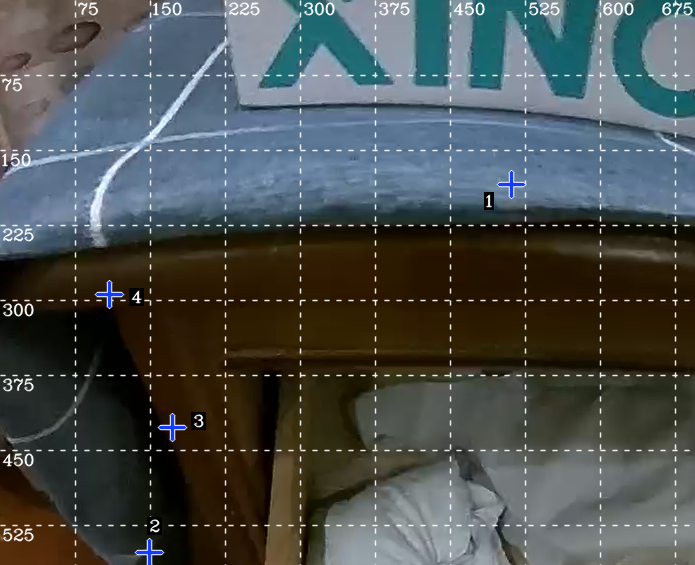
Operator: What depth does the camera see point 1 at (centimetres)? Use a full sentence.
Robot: The distance between the lens and point 1 is 10.7 centimeters.
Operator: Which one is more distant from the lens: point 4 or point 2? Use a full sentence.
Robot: Ranking point 4 and point 2 by depth, the farther comes out as point 2.
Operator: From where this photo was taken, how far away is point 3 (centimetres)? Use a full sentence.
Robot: In this image, the depth of point 3 is roughly 22.0 centimeters.
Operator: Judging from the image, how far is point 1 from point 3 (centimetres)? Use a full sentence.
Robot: Measured in 3D, the distance from point 1 to point 3 is 16.6 centimeters.
